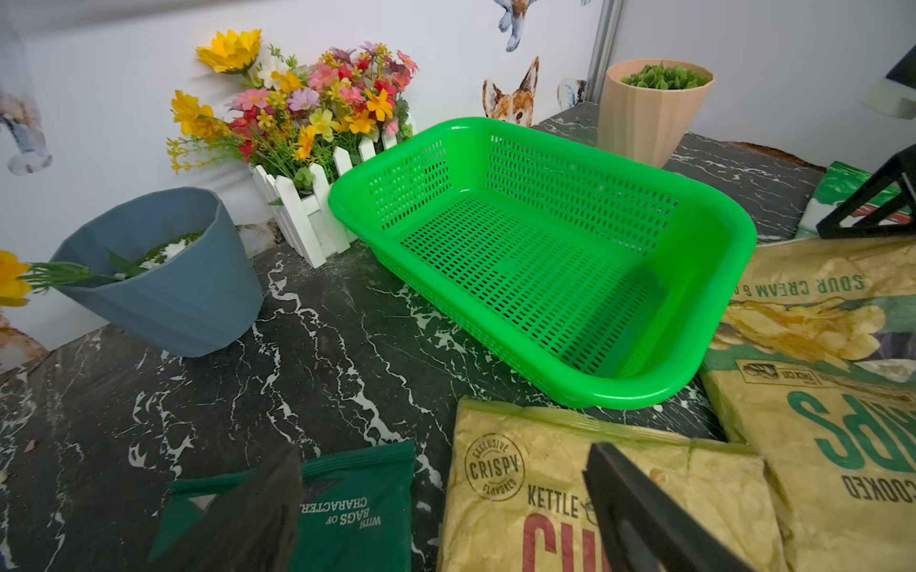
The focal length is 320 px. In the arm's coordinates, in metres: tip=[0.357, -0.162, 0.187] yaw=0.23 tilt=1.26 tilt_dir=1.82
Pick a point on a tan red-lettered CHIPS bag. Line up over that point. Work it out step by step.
Tan red-lettered CHIPS bag: at (515, 495)
Spot straight below the gripper: (463, 551)
Error right in the image ≈ 0.039 m
Error up in the image ≈ 0.030 m
Image right, in the arm's axes = (cos(yaw), sin(yaw)) = (cos(0.23), sin(0.23)) = (0.974, 0.228)
Image up, in the arm's axes = (-sin(yaw), cos(yaw)) = (-0.228, 0.974)
Move = error right · image right + error up · image up = 0.039 · (0.974, 0.228) + 0.030 · (-0.228, 0.974) = (0.031, 0.038) m
New position = tip + move = (0.357, -0.162) + (0.031, 0.038) = (0.388, -0.124) m
Length of the move = √(0.031² + 0.038²) = 0.049 m
Lined up before moving (within 0.02 m)? 0.049 ≥ 0.02, so no
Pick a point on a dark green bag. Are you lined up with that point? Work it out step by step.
Dark green bag: at (357, 505)
Spot straight below the gripper: (463, 551)
Error right in the image ≈ -0.074 m
Error up in the image ≈ 0.025 m
Image right, in the arm's axes = (cos(yaw), sin(yaw)) = (cos(0.23), sin(0.23)) = (0.974, 0.228)
Image up, in the arm's axes = (-sin(yaw), cos(yaw)) = (-0.228, 0.974)
Move = error right · image right + error up · image up = -0.074 · (0.974, 0.228) + 0.025 · (-0.228, 0.974) = (-0.078, 0.007) m
New position = tip + move = (0.357, -0.162) + (-0.078, 0.007) = (0.279, -0.155) m
Length of the move = √((-0.078)² + 0.007²) = 0.078 m
Lined up (within 0.02 m)? 0.078 ≥ 0.02, so no
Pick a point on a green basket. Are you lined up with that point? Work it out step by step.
Green basket: at (619, 392)
Spot straight below the gripper: (463, 551)
Error right in the image ≈ 0.098 m
Error up in the image ≈ 0.060 m
Image right, in the arm's axes = (cos(yaw), sin(yaw)) = (cos(0.23), sin(0.23)) = (0.974, 0.228)
Image up, in the arm's axes = (-sin(yaw), cos(yaw)) = (-0.228, 0.974)
Move = error right · image right + error up · image up = 0.098 · (0.974, 0.228) + 0.060 · (-0.228, 0.974) = (0.082, 0.081) m
New position = tip + move = (0.357, -0.162) + (0.082, 0.081) = (0.439, -0.081) m
Length of the move = √(0.082² + 0.081²) = 0.115 m
Lined up (within 0.02 m)? 0.115 ≥ 0.02, so no
